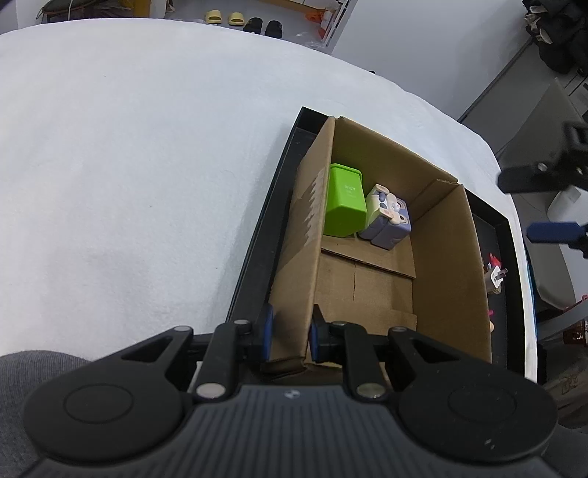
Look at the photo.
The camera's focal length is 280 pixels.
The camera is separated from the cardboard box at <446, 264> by 0.220 m.
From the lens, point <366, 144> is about 0.221 m away.
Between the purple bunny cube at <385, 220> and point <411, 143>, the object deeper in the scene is point <411, 143>.
